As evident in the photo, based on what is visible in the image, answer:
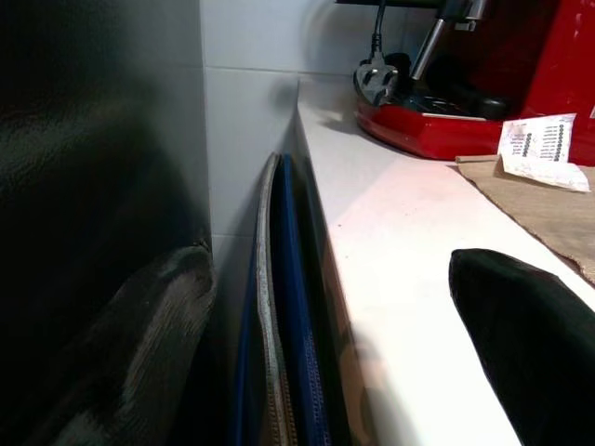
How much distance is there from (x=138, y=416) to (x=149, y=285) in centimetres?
2.3

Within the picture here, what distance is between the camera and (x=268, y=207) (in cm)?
43.5

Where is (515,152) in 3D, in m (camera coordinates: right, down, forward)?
(0.206, -0.067, 0.363)

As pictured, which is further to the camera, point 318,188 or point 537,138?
point 537,138

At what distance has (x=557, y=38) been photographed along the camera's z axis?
32.8 centimetres

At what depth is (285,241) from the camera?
32.3 centimetres

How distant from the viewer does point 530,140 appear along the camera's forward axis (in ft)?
1.182

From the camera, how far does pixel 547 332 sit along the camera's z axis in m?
0.065

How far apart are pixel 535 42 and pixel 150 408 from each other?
1.361 feet

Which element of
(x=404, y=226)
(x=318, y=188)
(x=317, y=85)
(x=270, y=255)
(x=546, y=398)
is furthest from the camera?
(x=317, y=85)

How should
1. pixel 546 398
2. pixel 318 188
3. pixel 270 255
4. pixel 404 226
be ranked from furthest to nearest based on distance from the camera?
pixel 270 255 > pixel 318 188 > pixel 404 226 > pixel 546 398

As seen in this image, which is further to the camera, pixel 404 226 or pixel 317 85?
pixel 317 85

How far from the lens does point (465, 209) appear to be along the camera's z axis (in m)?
0.276

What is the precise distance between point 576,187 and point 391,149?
164mm

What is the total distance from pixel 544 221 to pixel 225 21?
0.449m

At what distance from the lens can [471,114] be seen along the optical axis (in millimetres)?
382

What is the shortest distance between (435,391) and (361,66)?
32.9 cm

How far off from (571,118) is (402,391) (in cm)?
35.4

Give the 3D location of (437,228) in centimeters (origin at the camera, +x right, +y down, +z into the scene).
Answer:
(8.8, 0.4, 24.5)

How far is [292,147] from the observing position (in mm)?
589

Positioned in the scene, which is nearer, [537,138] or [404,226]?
[404,226]

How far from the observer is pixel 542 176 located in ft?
1.086

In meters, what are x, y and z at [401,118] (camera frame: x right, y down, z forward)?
(0.099, -0.103, 0.374)
